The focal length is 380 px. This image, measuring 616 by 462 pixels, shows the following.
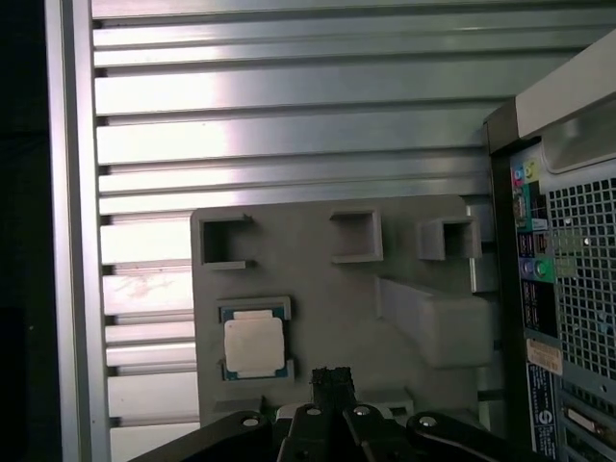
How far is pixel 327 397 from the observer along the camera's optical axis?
0.439 feet

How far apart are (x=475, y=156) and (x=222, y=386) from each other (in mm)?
271

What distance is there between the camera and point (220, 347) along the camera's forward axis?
293mm

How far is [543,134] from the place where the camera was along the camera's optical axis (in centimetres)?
25.1

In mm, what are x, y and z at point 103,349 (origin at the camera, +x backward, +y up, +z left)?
(-299, -91, 160)

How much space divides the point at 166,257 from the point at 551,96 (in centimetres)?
28.4

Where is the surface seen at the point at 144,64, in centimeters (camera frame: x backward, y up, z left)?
(-30.7, 13.8, 13.0)

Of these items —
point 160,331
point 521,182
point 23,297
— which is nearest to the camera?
point 521,182

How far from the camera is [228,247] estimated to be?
29.7 centimetres

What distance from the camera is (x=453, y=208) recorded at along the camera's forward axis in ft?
0.99

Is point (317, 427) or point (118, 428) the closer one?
point (317, 427)

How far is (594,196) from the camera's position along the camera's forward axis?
8.36 inches

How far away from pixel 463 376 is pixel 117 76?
366 mm

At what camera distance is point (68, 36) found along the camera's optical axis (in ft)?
1.01

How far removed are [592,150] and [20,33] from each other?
144.5 centimetres

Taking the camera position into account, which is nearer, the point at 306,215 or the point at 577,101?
the point at 577,101

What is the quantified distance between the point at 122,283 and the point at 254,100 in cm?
17.9

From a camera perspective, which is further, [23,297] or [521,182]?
[23,297]

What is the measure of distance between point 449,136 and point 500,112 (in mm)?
45

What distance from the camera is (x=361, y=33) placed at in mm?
311

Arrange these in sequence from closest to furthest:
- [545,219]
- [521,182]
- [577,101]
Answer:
[577,101] < [545,219] < [521,182]

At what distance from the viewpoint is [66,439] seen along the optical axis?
294 millimetres

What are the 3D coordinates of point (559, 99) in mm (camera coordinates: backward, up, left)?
(-213, 76, -143)
